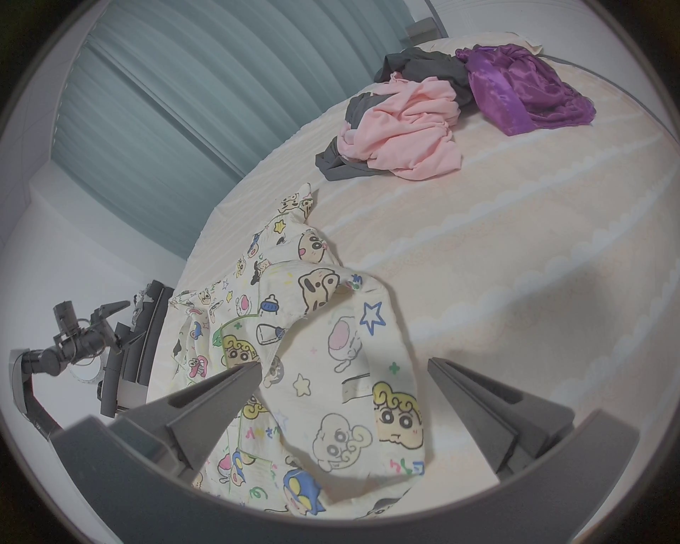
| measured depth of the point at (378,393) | 114 mm |
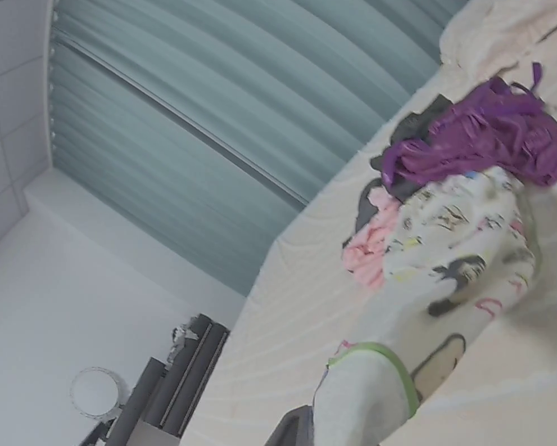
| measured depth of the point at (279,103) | 1720 mm |
